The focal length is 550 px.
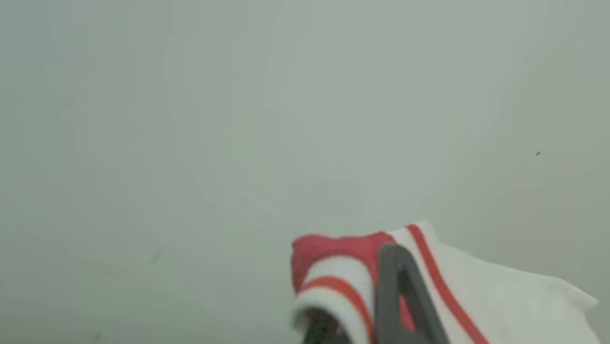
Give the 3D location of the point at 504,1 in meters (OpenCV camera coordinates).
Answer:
(0.196, -0.167, 0.543)

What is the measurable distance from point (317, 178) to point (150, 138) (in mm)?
161

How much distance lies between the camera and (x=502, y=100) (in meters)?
0.588

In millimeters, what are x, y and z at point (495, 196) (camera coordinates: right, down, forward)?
(230, 29, 641)

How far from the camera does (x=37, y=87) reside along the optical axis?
425 mm

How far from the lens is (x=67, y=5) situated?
1.363ft

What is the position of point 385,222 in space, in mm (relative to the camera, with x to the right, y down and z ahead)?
(88, 56, 596)

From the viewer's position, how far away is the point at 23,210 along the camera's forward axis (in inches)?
17.73

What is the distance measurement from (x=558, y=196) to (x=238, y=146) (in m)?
0.425

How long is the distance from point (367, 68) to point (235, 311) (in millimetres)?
278

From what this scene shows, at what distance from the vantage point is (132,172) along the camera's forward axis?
47.4 cm

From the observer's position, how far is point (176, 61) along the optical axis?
457 mm

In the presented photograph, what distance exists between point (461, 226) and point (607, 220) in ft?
0.826

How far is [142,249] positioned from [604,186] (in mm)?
581

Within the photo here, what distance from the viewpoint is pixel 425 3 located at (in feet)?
1.696

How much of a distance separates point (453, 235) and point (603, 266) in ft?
0.998

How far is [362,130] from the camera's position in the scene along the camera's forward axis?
0.545 metres

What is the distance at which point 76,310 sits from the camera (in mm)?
498
